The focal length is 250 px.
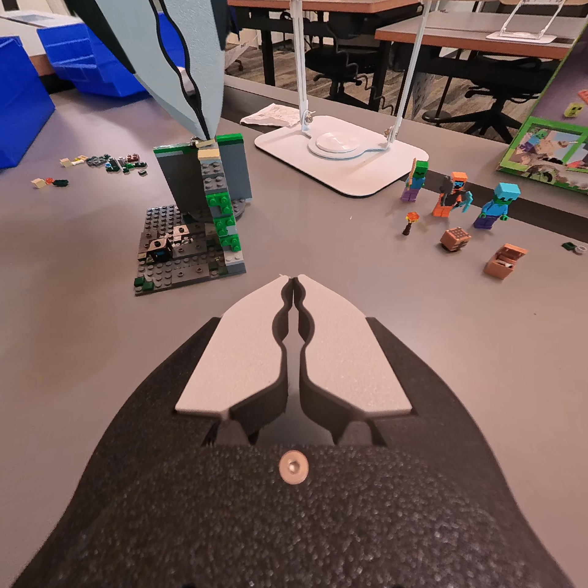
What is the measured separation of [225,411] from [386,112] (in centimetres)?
298.7

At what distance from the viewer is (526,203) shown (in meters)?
0.282

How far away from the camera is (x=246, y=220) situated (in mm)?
275

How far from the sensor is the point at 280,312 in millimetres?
98

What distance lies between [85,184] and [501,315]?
0.489m

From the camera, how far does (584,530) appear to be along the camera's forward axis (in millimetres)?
121

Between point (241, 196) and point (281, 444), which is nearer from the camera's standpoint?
point (281, 444)

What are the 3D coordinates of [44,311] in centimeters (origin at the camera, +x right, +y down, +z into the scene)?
(-20.9, 1.5, 20.6)

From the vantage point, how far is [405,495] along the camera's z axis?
0.046 meters

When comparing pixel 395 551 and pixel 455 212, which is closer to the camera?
pixel 395 551

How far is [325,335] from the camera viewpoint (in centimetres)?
8.7

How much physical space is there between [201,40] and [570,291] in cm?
33.3

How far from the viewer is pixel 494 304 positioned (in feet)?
0.658

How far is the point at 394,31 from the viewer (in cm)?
118.9

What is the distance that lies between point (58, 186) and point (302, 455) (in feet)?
1.485

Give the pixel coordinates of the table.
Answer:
(382, 318)

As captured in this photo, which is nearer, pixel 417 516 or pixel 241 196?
pixel 417 516

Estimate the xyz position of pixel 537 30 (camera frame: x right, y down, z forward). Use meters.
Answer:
(1.018, -1.102, 1.031)

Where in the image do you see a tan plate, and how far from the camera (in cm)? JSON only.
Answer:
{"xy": [203, 143], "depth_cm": 20.2}
